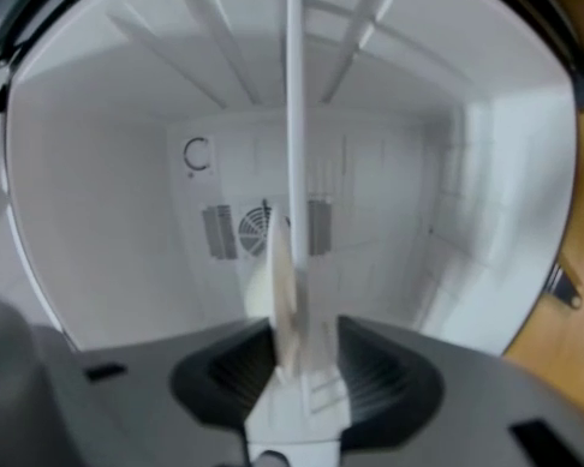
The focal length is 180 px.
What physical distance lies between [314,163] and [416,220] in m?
0.185

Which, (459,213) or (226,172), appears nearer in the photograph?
(459,213)

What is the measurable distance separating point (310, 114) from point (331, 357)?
34.0 cm

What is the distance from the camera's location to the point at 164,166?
0.219 m

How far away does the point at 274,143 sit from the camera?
8.86 inches

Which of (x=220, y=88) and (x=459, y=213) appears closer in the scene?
(x=220, y=88)

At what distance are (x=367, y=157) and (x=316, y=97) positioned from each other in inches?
4.05

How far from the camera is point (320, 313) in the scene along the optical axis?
0.309 metres

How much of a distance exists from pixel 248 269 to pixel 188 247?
0.105 meters

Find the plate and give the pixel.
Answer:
(280, 313)

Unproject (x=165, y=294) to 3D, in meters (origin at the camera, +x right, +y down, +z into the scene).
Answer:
(-0.173, 0.083, 0.215)

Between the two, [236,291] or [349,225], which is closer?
[349,225]

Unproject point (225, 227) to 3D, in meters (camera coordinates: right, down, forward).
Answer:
(-0.101, -0.009, 0.267)

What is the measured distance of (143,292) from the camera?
0.177 metres

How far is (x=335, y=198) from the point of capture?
0.804 ft

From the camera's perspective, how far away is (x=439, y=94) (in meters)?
0.120

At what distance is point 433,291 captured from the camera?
21.9 centimetres

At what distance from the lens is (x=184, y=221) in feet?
0.862
